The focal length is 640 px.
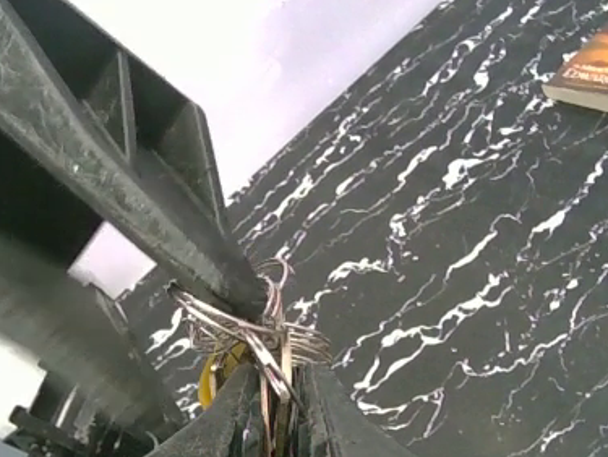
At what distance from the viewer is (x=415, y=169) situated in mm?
664

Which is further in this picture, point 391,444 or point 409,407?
point 409,407

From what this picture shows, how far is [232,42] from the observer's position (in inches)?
31.00

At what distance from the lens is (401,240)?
23.78 inches

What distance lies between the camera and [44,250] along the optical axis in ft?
0.560

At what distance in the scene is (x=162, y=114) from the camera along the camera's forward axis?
0.170 m

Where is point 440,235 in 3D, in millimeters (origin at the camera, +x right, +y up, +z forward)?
(124, -7, 583)

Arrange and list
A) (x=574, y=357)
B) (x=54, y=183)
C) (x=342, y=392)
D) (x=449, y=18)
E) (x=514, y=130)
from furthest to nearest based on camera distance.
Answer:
(x=449, y=18), (x=514, y=130), (x=574, y=357), (x=54, y=183), (x=342, y=392)

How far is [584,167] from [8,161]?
50.5cm

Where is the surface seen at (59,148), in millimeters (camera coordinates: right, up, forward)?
(-47, 15, 125)

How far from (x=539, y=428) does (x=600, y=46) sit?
392 mm

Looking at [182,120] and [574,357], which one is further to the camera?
[574,357]

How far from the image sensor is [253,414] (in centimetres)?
11.6

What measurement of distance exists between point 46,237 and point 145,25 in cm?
61.8

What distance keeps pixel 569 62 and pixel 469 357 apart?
326 millimetres

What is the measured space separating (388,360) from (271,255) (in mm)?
215

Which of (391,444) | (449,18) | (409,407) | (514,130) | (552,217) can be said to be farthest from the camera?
(449,18)

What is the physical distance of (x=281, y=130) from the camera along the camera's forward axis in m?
0.845

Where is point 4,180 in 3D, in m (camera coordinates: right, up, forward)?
(-0.074, 0.012, 0.158)

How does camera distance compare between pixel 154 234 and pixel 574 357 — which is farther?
pixel 574 357

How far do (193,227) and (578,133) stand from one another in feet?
1.719

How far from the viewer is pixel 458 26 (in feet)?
2.648

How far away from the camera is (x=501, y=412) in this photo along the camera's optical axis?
43.7 cm
